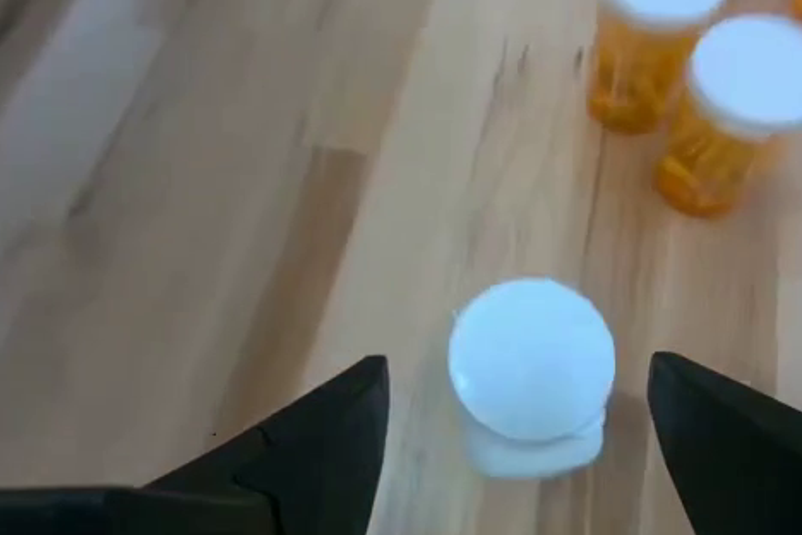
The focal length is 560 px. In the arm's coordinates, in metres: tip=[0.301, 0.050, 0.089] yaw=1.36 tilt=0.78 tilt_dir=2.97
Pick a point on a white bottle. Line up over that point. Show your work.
White bottle: pixel (533, 362)
Where the gripper would land: (517, 399)
Error right in the image ~ 0.004 m
Error up in the image ~ 0.008 m
Image right, in the arm's axes = (cos(yaw), sin(yaw)) = (cos(1.36), sin(1.36)) = (0.209, 0.978)
Image up, in the arm's axes = (-sin(yaw), cos(yaw)) = (-0.978, 0.209)
Move = error right * image right + error up * image up = 0.004 * (0.209, 0.978) + 0.008 * (-0.978, 0.209) = (-0.007, 0.006) m
Target = tip + move = (0.301, 0.050) + (-0.007, 0.006) = (0.294, 0.056) m
Distance to move = sqrt((-0.007)**2 + 0.006**2) = 0.009 m
Lined up already (within 0.02 m)? 0.009 < 0.02, so yes
